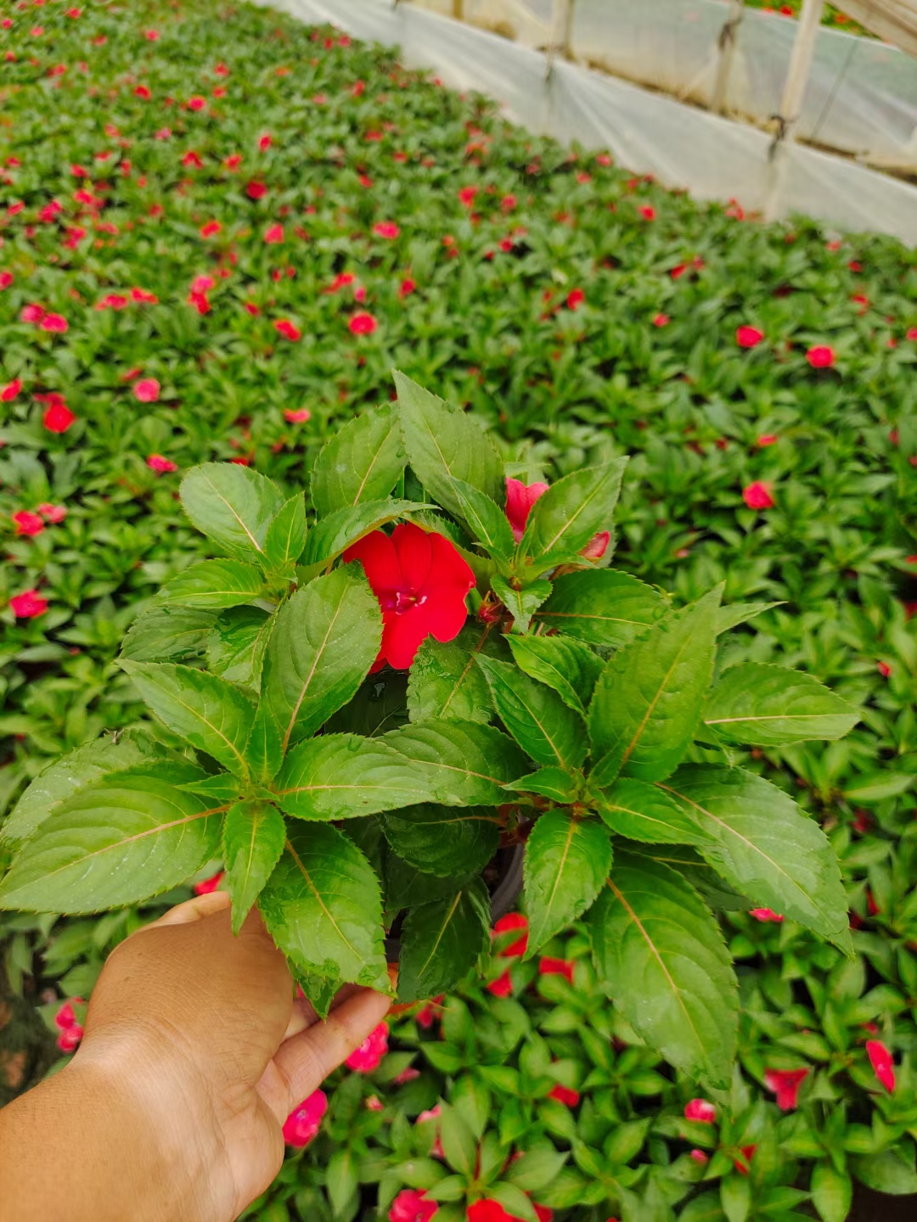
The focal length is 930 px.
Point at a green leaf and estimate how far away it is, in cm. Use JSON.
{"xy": [666, 966], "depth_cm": 28.6}
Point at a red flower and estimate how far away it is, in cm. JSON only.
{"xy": [413, 589], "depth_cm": 35.0}
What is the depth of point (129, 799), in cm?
29.9
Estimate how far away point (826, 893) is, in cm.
28.9
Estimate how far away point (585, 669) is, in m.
0.325
